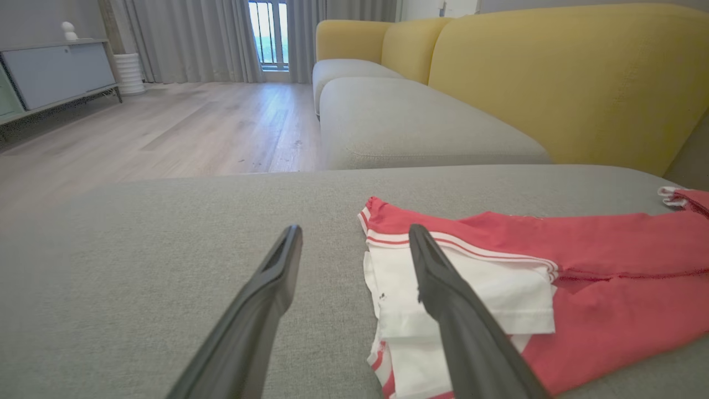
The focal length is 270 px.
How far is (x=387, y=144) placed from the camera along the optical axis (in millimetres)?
619

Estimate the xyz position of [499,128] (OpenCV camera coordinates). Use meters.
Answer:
(0.401, -0.227, 0.737)

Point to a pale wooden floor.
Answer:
(166, 127)

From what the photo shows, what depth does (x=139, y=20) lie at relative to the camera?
9.260ft

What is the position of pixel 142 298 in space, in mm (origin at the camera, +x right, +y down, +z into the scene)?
(-167, 69, 207)

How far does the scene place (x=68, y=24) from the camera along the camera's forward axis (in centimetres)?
193.3

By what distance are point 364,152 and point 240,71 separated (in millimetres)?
3414

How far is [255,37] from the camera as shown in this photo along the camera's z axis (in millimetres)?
3170

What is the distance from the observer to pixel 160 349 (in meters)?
0.175

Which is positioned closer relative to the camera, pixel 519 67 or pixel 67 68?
pixel 519 67

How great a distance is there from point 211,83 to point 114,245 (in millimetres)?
3711

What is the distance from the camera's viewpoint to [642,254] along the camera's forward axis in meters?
0.247

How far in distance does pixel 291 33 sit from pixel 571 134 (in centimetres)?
336.3

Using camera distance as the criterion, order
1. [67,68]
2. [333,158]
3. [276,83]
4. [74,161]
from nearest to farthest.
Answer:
1. [333,158]
2. [74,161]
3. [67,68]
4. [276,83]

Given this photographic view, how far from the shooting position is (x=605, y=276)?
8.85 inches

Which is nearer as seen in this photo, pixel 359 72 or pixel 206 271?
pixel 206 271

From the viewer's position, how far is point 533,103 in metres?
0.777

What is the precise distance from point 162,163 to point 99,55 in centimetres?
164.1
